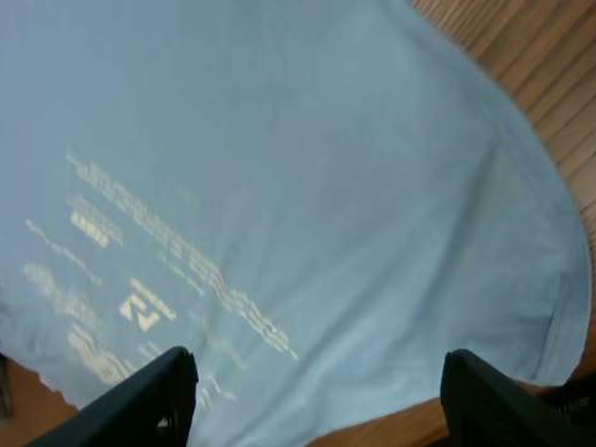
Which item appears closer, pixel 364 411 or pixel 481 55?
pixel 481 55

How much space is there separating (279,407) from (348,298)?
18.4 centimetres

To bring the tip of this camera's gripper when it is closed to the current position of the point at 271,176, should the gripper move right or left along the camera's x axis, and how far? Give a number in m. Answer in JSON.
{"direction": "left", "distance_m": 0.023}

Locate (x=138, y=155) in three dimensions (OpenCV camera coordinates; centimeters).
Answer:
(-12.4, -5.3, 31.9)

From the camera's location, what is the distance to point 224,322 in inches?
15.14

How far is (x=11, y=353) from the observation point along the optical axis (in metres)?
0.610

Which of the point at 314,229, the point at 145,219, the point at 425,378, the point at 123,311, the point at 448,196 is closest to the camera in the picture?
the point at 448,196

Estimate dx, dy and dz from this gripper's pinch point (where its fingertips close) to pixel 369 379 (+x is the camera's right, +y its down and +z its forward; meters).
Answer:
(0.058, 0.101, 0.253)

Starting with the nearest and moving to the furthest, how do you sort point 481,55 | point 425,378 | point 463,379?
point 463,379 → point 481,55 → point 425,378

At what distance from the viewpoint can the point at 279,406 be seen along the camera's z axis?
0.421m

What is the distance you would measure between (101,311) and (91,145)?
0.210 m

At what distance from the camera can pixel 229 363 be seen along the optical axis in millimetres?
416

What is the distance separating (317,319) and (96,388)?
1.331 ft

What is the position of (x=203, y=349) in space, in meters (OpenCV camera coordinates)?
(-0.098, 0.130, 0.421)

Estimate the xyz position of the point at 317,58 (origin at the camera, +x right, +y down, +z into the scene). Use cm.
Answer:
(1.1, -9.4, 22.9)

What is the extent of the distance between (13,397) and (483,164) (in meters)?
0.850

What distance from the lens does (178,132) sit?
29.3 centimetres

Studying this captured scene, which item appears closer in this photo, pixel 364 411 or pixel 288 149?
pixel 288 149

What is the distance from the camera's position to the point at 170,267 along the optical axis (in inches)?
14.70

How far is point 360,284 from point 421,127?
5.01 inches

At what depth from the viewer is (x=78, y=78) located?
30.3 cm

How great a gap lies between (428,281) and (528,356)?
0.291 feet

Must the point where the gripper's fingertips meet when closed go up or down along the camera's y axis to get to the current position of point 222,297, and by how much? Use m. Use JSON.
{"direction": "down", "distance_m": 0.032}

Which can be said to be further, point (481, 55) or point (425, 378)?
point (425, 378)

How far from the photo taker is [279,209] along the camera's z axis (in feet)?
0.963

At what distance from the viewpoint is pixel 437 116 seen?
0.718 ft

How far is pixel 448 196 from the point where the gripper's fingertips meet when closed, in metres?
0.176
